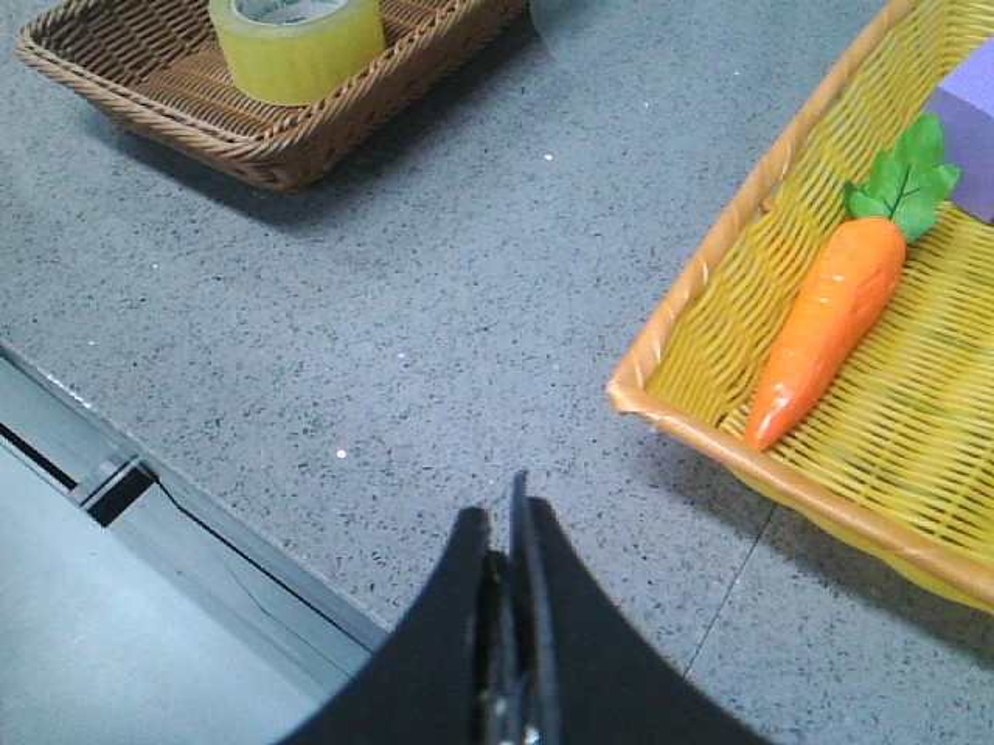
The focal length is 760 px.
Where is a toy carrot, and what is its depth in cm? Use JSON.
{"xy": [850, 280], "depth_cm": 35.1}
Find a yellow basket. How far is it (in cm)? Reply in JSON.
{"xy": [889, 466], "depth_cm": 32.9}
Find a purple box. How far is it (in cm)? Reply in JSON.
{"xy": [960, 101], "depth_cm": 37.7}
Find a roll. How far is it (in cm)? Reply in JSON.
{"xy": [291, 50], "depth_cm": 48.1}
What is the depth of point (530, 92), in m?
0.531
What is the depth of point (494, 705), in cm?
8.4
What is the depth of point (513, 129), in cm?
50.6
